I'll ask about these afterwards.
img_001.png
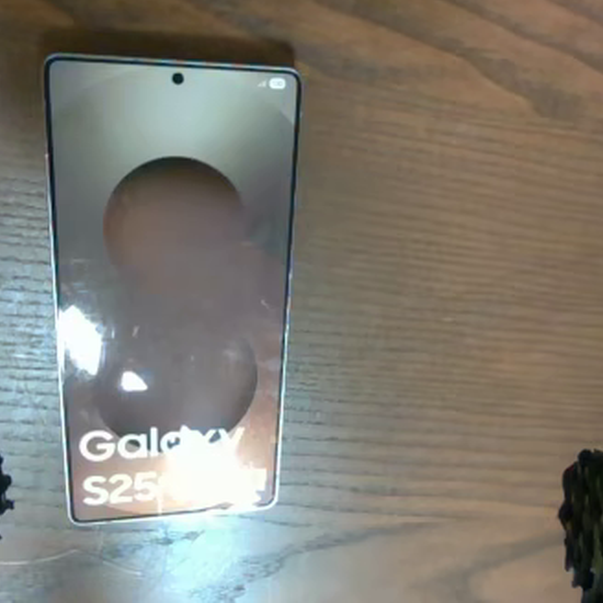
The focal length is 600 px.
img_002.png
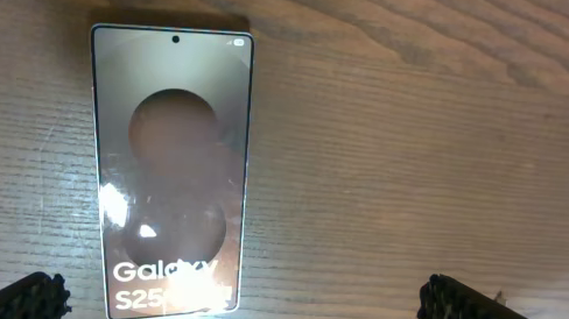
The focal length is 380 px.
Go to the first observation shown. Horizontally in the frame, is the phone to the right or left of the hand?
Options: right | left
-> left
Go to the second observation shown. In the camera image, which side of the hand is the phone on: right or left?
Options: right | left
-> left
